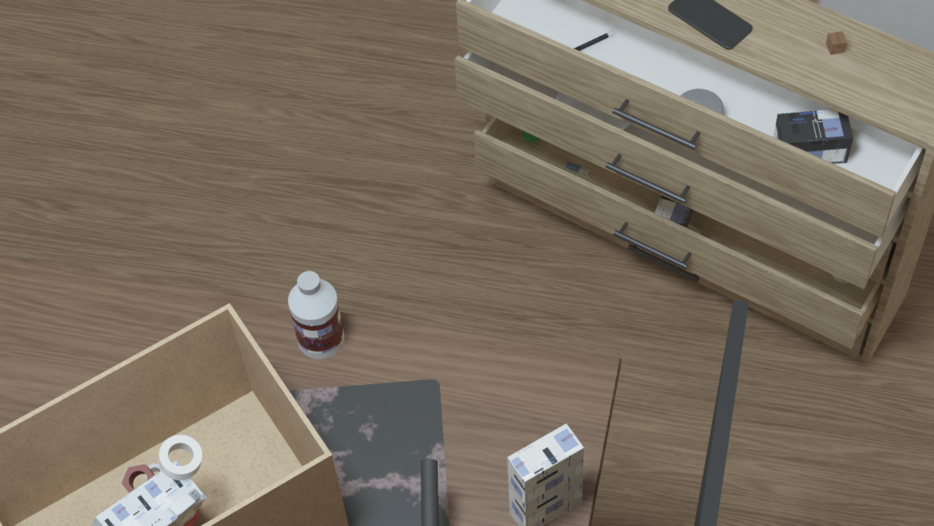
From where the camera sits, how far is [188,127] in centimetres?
375.3

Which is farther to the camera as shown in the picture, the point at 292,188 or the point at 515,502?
the point at 292,188

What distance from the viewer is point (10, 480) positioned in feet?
7.13

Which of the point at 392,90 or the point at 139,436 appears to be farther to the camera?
the point at 392,90

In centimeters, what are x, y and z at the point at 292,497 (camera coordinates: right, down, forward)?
(-21.3, 28.7, 207.5)

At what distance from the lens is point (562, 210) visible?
11.615 feet

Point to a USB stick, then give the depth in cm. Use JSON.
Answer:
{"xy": [184, 503], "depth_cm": 209.8}

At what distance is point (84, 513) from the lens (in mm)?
2260

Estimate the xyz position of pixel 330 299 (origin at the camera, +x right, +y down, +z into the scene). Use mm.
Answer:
(-184, 49, 2297)

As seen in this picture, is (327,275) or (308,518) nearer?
(308,518)

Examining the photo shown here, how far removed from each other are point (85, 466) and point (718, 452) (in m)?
0.83

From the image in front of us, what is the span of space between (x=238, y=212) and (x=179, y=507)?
5.210ft

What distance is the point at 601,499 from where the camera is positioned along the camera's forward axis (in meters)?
3.23

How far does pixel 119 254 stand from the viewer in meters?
3.58

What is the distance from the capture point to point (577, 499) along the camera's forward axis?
2.22 metres

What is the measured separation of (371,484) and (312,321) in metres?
0.23

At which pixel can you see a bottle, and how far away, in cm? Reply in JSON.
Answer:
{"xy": [316, 316], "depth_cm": 228.9}

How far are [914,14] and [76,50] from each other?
185.9 centimetres

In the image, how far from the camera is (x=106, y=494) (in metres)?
2.27
